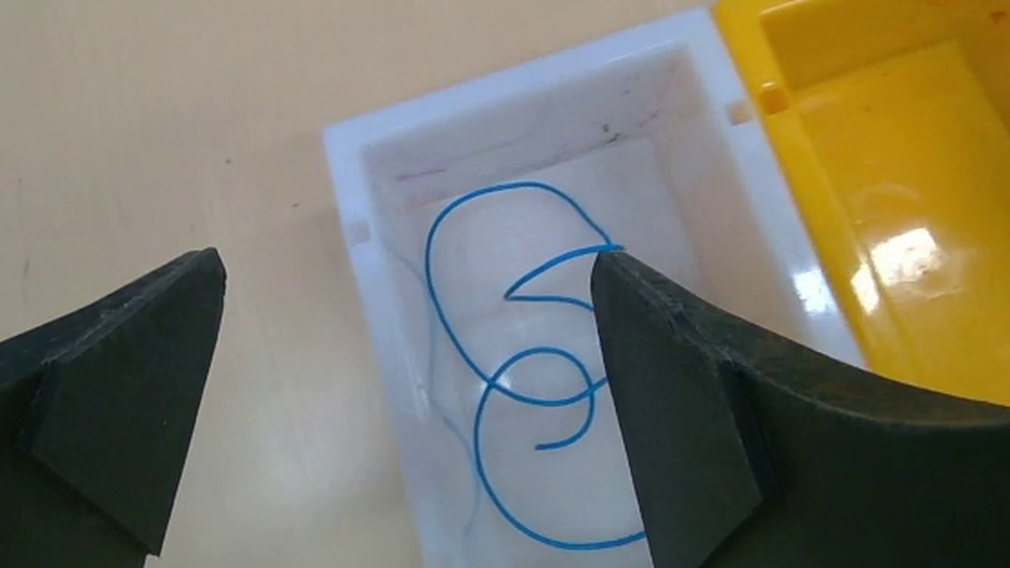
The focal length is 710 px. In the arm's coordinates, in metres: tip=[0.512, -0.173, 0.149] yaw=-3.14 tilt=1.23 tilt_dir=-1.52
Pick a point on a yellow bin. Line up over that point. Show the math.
Yellow bin: pixel (874, 60)
Where the gripper would land: (468, 338)
Error right in the picture: about 0.156 m
Error up in the picture: about 0.097 m
Picture right, in the arm's axes = (cos(yaw), sin(yaw)) = (cos(-3.14), sin(-3.14)) = (-1.000, -0.002)
Picture up, in the arm's axes = (-sin(yaw), cos(yaw)) = (0.002, -1.000)
Move = error right * picture right + error up * picture up = 0.156 * (-1.000, -0.002) + 0.097 * (0.002, -1.000) = (-0.156, -0.097) m
Goal = tip + move = (0.512, -0.173) + (-0.156, -0.097) = (0.356, -0.270) m
Length of the move = sqrt((-0.156)^2 + (-0.097)^2) = 0.184 m
Already lined up (within 0.02 m)? 0.184 >= 0.02, so no
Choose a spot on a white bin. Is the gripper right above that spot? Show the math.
White bin: pixel (629, 122)
Where the gripper would land: (468, 338)
Error right in the picture: about 0.062 m
Error up in the picture: about 0.072 m
Picture right, in the arm's axes = (cos(yaw), sin(yaw)) = (cos(-3.14), sin(-3.14)) = (-1.000, -0.002)
Picture up, in the arm's axes = (-sin(yaw), cos(yaw)) = (0.002, -1.000)
Move = error right * picture right + error up * picture up = 0.062 * (-1.000, -0.002) + 0.072 * (0.002, -1.000) = (-0.062, -0.072) m
Goal = tip + move = (0.512, -0.173) + (-0.062, -0.072) = (0.450, -0.245) m
Length of the move = sqrt((-0.062)^2 + (-0.072)^2) = 0.095 m
Lined up (within 0.02 m)? 0.095 >= 0.02, so no
